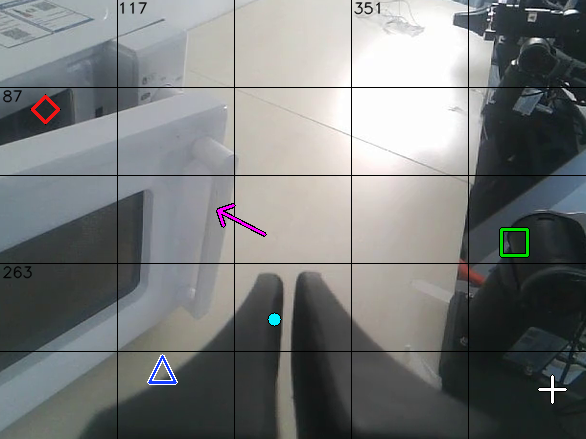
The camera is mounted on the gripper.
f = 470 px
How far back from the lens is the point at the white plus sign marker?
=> 0.527m.
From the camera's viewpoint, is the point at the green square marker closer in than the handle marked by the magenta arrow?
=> no
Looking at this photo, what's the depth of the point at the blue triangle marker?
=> Looks like 0.469m.
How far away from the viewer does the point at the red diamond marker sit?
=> 0.374m or so.
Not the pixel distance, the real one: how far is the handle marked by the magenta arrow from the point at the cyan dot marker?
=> Approximately 0.298m.
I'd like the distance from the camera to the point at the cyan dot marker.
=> Depth: 0.093m.
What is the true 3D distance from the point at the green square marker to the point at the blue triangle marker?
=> About 0.376m.
